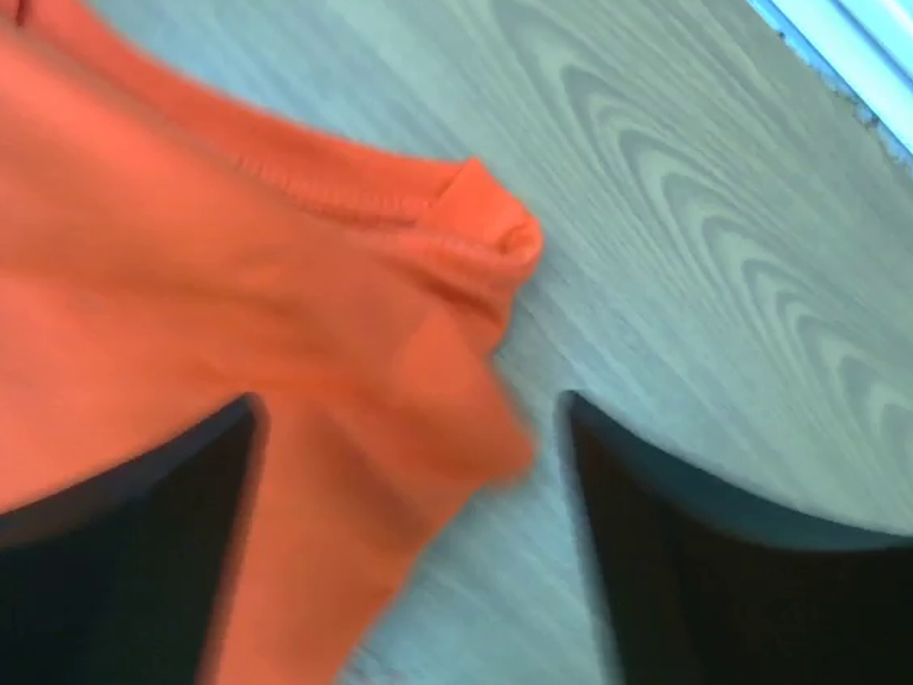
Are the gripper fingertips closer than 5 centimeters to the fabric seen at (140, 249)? no
